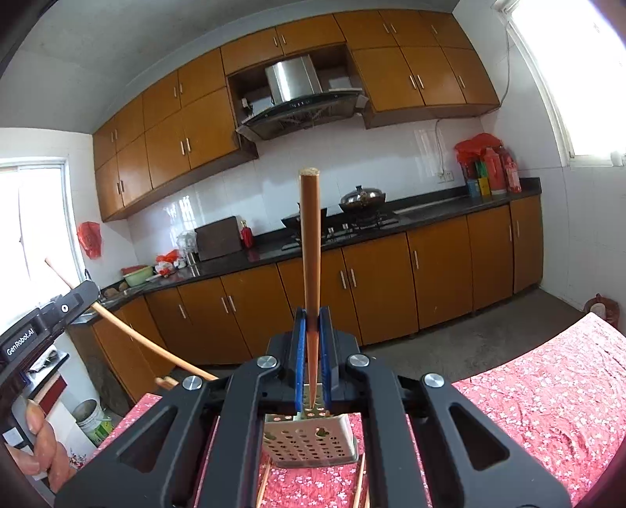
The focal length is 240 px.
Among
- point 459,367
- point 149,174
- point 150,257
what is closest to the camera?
point 459,367

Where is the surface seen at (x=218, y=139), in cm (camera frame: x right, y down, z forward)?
(-64.1, -77.8, 142.5)

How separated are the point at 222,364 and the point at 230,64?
7.340ft

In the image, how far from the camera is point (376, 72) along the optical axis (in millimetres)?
1242

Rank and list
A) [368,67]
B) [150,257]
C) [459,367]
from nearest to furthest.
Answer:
1. [459,367]
2. [368,67]
3. [150,257]

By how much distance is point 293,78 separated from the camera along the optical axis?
134.9cm

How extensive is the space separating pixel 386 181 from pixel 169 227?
1.959 meters

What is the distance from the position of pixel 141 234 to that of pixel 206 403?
104.70 inches

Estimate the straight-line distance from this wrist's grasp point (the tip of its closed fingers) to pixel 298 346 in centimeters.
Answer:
4.2

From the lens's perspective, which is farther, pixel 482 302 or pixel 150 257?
pixel 150 257

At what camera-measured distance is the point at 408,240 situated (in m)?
1.274

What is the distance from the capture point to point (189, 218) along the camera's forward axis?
6.421 feet

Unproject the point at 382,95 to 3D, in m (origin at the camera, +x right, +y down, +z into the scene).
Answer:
(0.457, -1.034, 1.282)

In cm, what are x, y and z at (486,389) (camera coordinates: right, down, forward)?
(30.6, 23.8, 29.1)

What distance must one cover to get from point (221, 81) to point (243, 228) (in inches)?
46.24

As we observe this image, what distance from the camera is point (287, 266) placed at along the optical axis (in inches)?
53.59

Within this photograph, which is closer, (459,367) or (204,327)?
(459,367)

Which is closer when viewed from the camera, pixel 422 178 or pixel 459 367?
pixel 459 367

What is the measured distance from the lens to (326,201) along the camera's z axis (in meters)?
1.819

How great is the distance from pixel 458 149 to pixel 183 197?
7.879 feet

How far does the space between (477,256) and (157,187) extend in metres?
2.303

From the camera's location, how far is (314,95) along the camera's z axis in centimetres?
123.1

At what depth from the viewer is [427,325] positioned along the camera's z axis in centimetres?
138.6

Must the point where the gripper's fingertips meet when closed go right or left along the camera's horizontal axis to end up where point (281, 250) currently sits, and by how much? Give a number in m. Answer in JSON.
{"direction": "left", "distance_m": 0.188}

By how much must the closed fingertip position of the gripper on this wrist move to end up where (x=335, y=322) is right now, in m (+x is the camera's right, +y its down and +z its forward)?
(0.137, 0.377, 1.294)

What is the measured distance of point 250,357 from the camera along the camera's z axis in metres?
1.537

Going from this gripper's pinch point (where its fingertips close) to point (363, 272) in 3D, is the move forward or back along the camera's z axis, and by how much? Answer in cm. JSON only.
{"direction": "forward", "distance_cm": 120.7}
